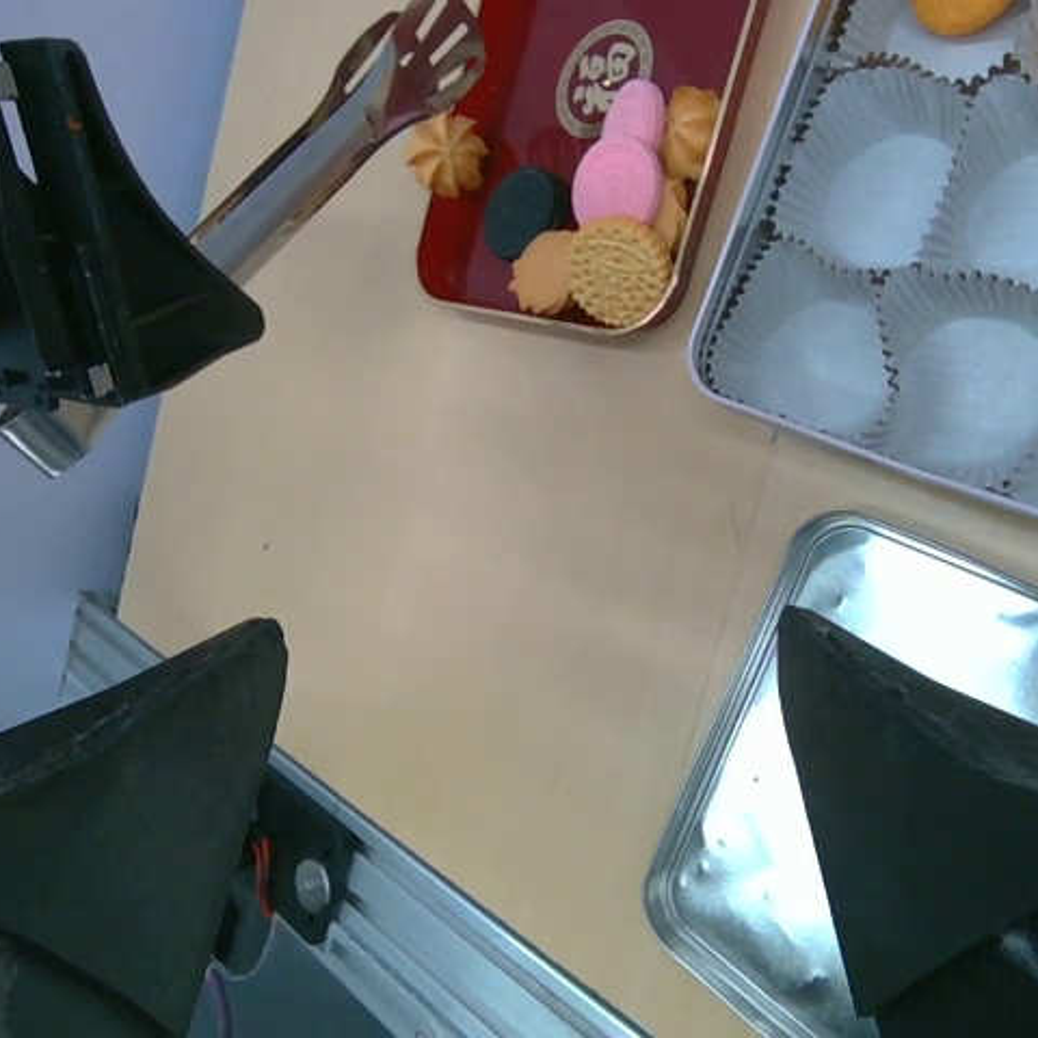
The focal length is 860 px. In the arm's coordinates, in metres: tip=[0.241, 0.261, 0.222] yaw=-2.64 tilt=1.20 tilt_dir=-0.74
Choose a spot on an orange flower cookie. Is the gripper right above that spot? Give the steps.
Orange flower cookie: at (446, 152)
Spot straight below the gripper: (904, 664)
Offset right in the image ≈ -0.185 m
Offset up in the image ≈ 0.259 m
Image right, in the arm's axes = (cos(yaw), sin(yaw)) = (cos(-2.64), sin(-2.64)) = (-0.877, -0.481)
Image up, in the arm's axes = (-sin(yaw), cos(yaw)) = (0.481, -0.877)
Move = offset right × image right + offset up × image up = -0.185 × (-0.877, -0.481) + 0.259 × (0.481, -0.877) = (0.287, -0.138) m
New position = tip + move = (0.241, 0.261) + (0.287, -0.138) = (0.528, 0.123) m
Distance to move = √(0.287² + (-0.138)²) = 0.318 m
Lined up (within 0.02 m)? 0.318 ≥ 0.02, so no
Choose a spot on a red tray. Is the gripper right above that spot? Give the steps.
Red tray: at (561, 55)
Spot straight below the gripper: (904, 664)
Offset right in the image ≈ -0.130 m
Offset up in the image ≈ 0.302 m
Image right, in the arm's axes = (cos(yaw), sin(yaw)) = (cos(-2.64), sin(-2.64)) = (-0.877, -0.481)
Image up, in the arm's axes = (-sin(yaw), cos(yaw)) = (0.481, -0.877)
Move = offset right × image right + offset up × image up = -0.130 × (-0.877, -0.481) + 0.302 × (0.481, -0.877) = (0.259, -0.202) m
New position = tip + move = (0.241, 0.261) + (0.259, -0.202) = (0.500, 0.059) m
Distance to move = √(0.259² + (-0.202)²) = 0.328 m
Lined up (within 0.02 m)? 0.328 ≥ 0.02, so no
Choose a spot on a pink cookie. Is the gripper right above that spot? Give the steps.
Pink cookie: at (619, 182)
Spot straight below the gripper: (904, 664)
Offset right in the image ≈ -0.082 m
Offset up in the image ≈ 0.199 m
Image right, in the arm's axes = (cos(yaw), sin(yaw)) = (cos(-2.64), sin(-2.64)) = (-0.877, -0.481)
Image up, in the arm's axes = (-sin(yaw), cos(yaw)) = (0.481, -0.877)
Move = offset right × image right + offset up × image up = -0.082 × (-0.877, -0.481) + 0.199 × (0.481, -0.877) = (0.168, -0.135) m
New position = tip + move = (0.241, 0.261) + (0.168, -0.135) = (0.409, 0.126) m
Distance to move = √(0.168² + (-0.135)²) = 0.216 m
Lined up (within 0.02 m)? 0.216 ≥ 0.02, so no
